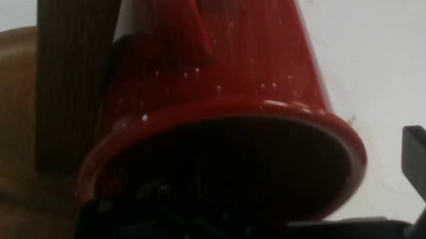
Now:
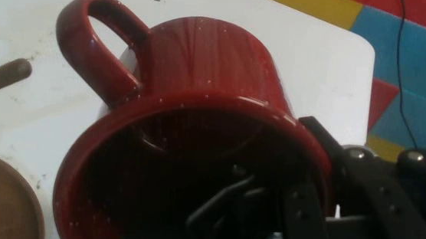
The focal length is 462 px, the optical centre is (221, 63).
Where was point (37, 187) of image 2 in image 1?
hidden
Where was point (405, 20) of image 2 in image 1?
out of view
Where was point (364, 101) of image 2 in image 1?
out of view
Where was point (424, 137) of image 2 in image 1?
out of view
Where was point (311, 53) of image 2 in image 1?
out of view
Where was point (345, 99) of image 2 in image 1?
out of view
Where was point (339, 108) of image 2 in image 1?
out of view
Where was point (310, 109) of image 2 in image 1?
out of view
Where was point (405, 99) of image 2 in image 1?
out of view
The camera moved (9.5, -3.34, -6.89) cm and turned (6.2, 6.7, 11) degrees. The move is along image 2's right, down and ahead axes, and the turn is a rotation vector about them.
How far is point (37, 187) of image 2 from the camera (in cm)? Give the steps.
In image 1: hidden, so can't triangulate
Depth by eye: about 34.9 cm
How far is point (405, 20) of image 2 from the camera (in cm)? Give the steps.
In image 1: out of view, so can't triangulate
Depth by eye: about 87.8 cm
